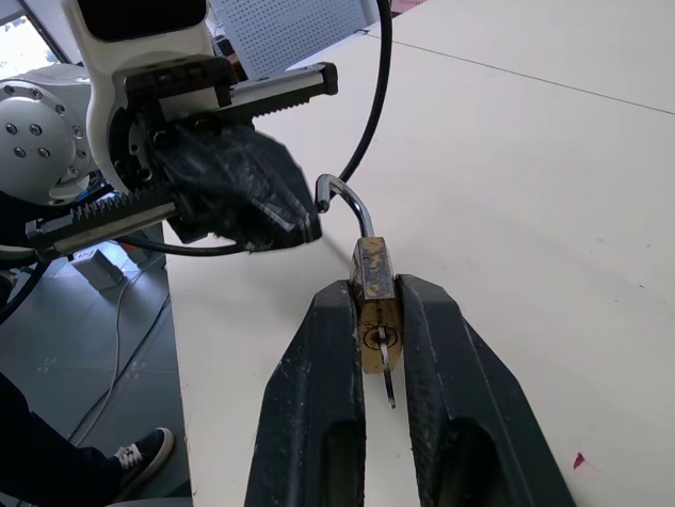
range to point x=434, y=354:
7 cm
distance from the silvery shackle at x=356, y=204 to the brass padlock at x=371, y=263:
3 cm
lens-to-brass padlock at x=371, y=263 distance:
10 cm
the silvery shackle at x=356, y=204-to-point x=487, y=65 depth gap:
26 cm
